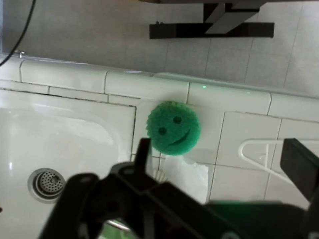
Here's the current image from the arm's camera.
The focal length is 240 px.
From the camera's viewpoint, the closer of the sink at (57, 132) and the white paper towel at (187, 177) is the white paper towel.
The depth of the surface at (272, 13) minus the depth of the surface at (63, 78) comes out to 78.4cm.
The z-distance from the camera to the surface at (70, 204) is 9.4cm.
